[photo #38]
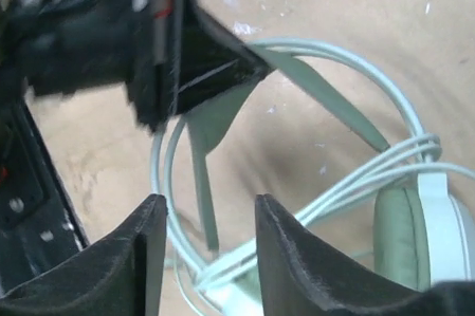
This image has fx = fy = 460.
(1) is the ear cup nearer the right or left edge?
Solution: right
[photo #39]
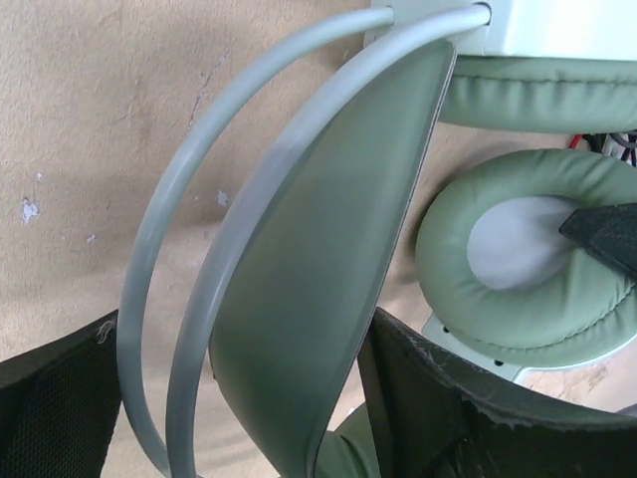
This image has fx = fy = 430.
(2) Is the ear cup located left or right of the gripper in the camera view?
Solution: right
